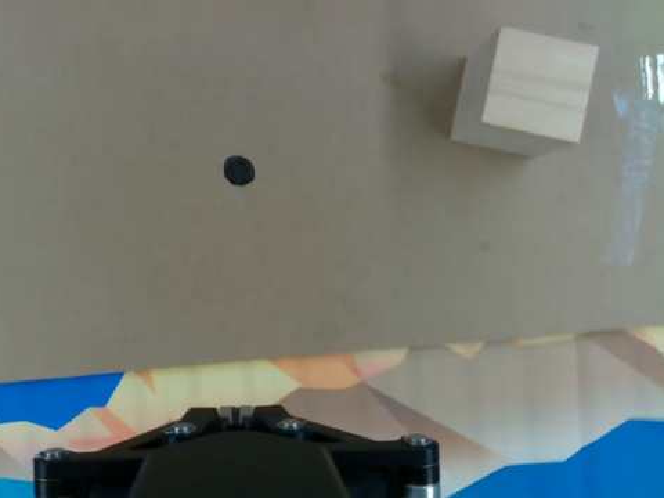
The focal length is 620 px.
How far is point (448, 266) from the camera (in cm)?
44.3
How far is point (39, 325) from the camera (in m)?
0.448
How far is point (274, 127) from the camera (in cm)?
44.2
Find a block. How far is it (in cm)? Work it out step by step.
Location: (529, 75)
Edge pixels: (462, 80), (586, 106)
Apparent span = sqrt((586 - 462)**2 + (106 - 80)**2) = 127 px
Actual span ~ 8.0 cm
Depth = focal length * actual span / apparent span = 620 * 8.0 / 127 = 39.1 cm
